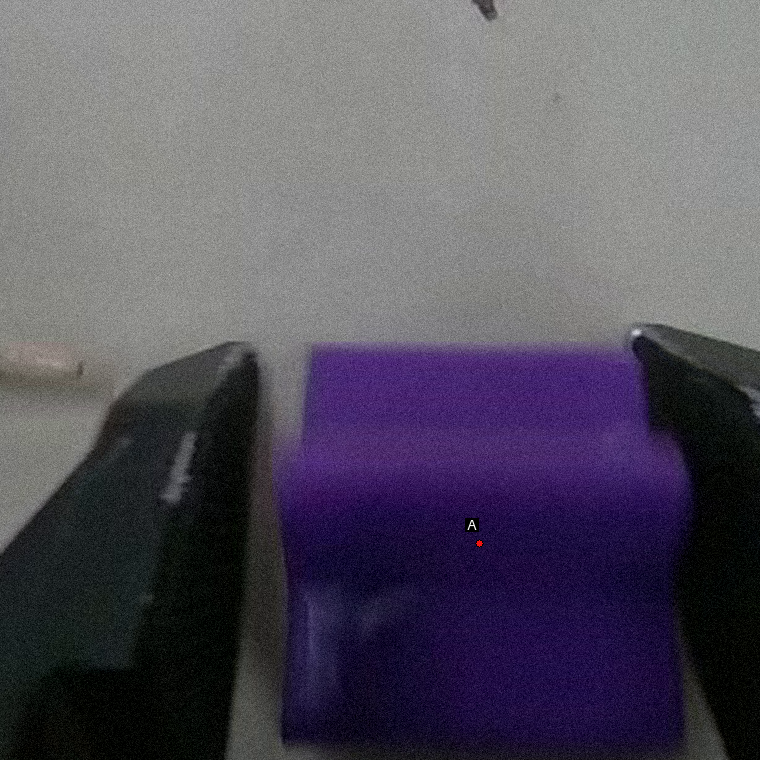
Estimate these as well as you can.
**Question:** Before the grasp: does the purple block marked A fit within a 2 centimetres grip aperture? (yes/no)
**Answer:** no

